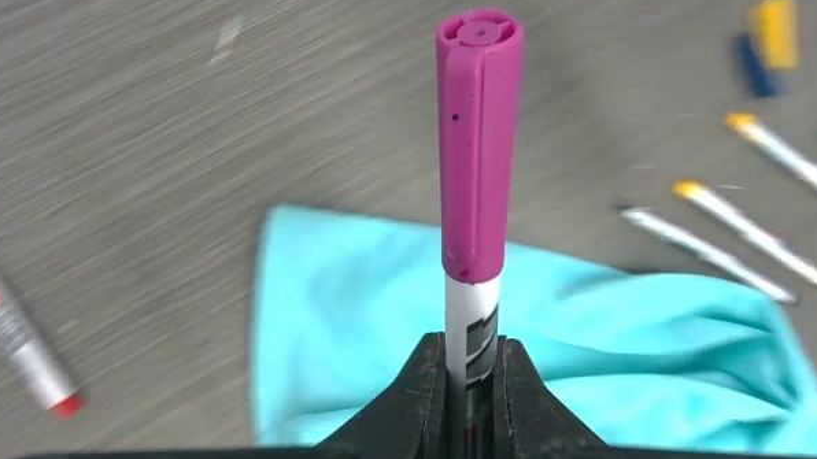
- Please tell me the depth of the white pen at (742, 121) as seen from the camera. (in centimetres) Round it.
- approx. 35 cm
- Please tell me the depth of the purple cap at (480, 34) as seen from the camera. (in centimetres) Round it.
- approx. 8 cm
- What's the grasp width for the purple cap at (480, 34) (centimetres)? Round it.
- approx. 1 cm
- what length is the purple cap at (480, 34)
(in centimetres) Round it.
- approx. 4 cm
